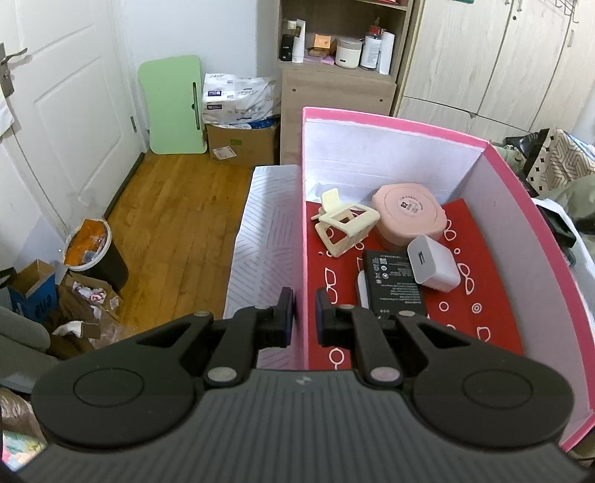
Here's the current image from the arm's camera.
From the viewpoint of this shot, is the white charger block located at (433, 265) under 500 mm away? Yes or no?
Yes.
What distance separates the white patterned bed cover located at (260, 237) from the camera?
Approximately 25.8 cm.
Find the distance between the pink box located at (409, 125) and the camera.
Approximately 23.2 cm.
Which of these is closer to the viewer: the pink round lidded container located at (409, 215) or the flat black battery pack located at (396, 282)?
The flat black battery pack.
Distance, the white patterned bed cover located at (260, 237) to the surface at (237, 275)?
Approximately 4.4 cm.
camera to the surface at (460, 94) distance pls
Approximately 90.3 cm.
